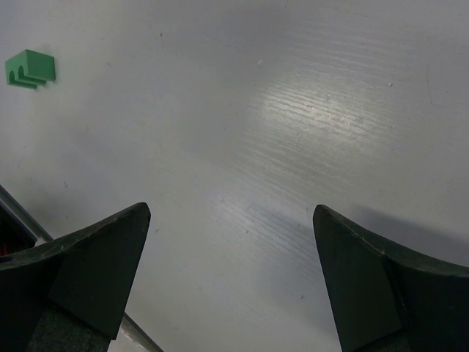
### Looking at this frame, how far are the fingertips from the green block? (in centimeters) Number only.
33.2

